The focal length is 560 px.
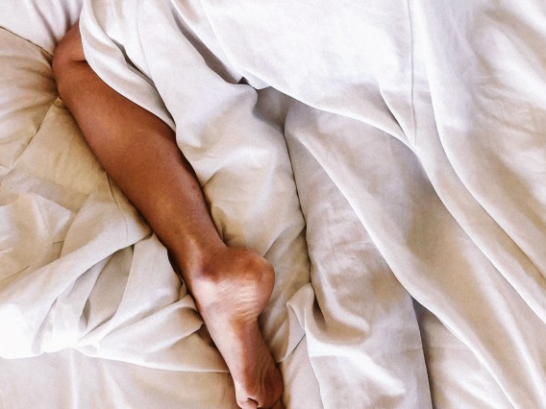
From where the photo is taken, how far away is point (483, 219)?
0.61m

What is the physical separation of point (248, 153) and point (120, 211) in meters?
0.19

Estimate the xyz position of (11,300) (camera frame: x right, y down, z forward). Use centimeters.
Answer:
(-29, 11, 63)

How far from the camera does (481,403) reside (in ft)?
1.94

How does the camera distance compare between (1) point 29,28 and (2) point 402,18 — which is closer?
(2) point 402,18

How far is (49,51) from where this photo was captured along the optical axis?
90cm

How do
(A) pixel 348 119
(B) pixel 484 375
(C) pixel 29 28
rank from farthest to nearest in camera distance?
(C) pixel 29 28 > (A) pixel 348 119 > (B) pixel 484 375

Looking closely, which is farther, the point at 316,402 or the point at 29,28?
the point at 29,28

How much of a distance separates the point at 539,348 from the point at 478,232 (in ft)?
0.42

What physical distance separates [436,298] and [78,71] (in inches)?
22.9

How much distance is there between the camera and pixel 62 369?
2.20 ft

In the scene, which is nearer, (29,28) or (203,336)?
(203,336)

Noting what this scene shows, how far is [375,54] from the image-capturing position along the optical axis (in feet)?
2.12

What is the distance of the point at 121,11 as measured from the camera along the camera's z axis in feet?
2.42

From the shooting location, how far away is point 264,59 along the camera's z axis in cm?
69

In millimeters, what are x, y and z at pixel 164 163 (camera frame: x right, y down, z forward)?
(-144, -54, 747)

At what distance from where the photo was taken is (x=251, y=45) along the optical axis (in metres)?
0.69

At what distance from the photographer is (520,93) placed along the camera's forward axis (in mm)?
617

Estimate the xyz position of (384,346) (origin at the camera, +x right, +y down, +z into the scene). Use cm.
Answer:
(12, 16, 62)

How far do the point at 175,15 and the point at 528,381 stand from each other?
23.0 inches

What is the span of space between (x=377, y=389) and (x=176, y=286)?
274mm

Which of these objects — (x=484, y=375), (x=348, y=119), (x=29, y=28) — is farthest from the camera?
(x=29, y=28)

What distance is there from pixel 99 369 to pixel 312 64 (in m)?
0.44
